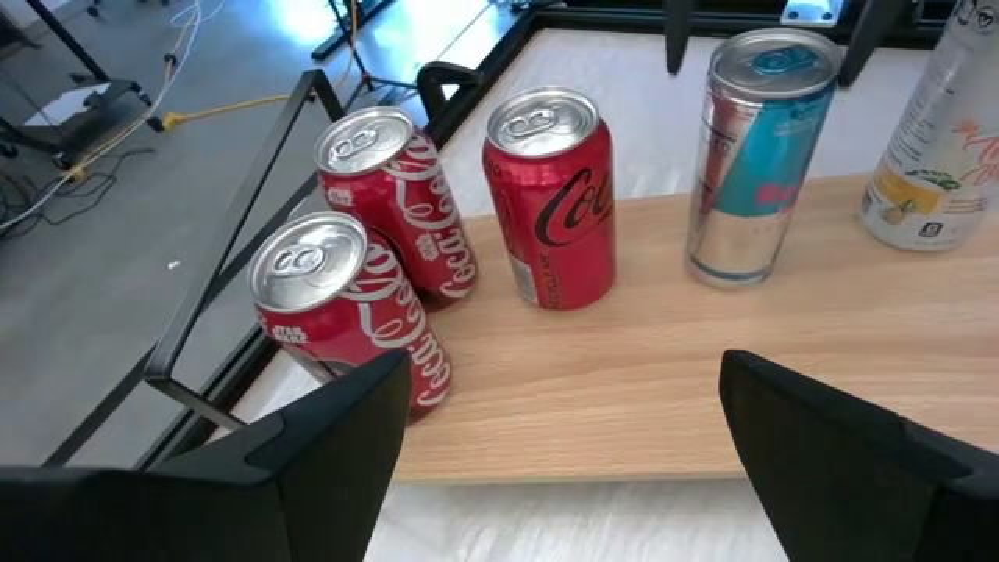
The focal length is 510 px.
Operator: teleop here, will the lid at (306, 263) fit between the pads at 2.9 cm open? Return a boolean.
Robot: False
Operator: How far is the lid at (306, 263) located from the slim blue-and-silver aluminium can at (775, 64) in centimeters?
Robot: About 21.9 cm.
